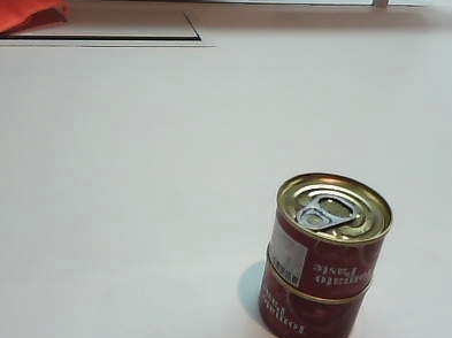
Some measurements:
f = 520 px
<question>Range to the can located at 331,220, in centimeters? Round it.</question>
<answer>The camera is 24 cm from the can located at 331,220.</answer>
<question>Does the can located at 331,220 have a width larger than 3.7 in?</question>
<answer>no</answer>
